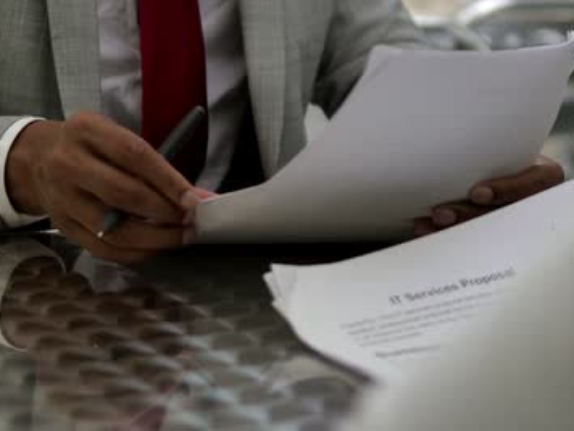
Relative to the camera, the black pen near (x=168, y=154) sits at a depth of 133 centimetres.
